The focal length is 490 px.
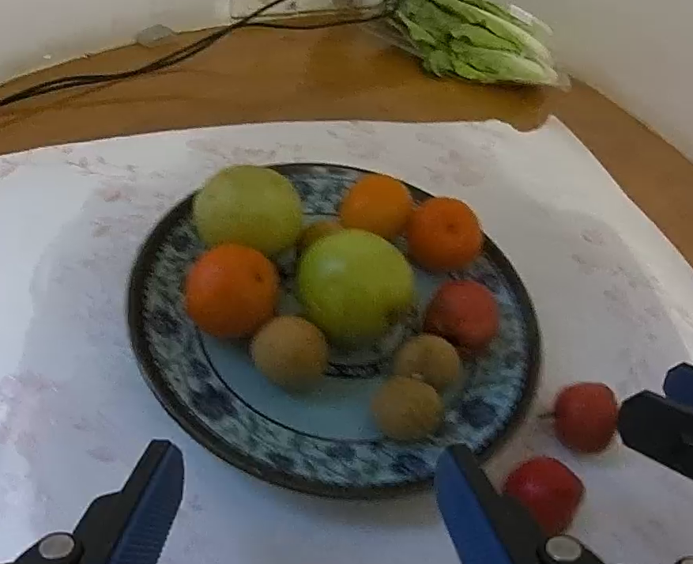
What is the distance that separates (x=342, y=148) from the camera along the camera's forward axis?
0.305 meters

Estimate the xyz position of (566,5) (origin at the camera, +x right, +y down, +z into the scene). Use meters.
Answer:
(0.318, -0.397, 0.559)

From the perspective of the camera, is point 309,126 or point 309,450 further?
point 309,126

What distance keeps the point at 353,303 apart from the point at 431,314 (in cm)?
4.0

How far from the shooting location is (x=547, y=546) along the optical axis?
7.1 cm

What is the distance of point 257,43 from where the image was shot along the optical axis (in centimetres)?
43.0

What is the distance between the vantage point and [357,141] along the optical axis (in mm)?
313

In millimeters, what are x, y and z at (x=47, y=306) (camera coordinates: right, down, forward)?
(-128, 8, 180)

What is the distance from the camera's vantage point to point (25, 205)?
8.66 inches

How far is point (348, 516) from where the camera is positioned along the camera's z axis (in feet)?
0.492

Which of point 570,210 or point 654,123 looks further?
point 654,123

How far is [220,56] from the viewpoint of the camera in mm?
398

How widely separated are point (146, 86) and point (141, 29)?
0.118 m

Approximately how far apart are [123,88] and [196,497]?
0.328 meters

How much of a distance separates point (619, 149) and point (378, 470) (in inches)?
18.16

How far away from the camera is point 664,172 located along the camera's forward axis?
449 mm

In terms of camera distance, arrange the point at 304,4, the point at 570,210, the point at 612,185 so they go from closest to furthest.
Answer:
1. the point at 570,210
2. the point at 612,185
3. the point at 304,4

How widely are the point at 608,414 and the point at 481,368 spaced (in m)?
0.058

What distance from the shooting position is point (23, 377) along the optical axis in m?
0.155

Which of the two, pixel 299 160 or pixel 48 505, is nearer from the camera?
pixel 48 505

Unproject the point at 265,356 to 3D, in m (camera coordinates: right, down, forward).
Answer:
(-0.028, 0.025, 0.163)

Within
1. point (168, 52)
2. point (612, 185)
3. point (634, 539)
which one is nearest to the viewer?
point (634, 539)

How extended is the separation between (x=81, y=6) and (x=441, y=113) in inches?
13.28
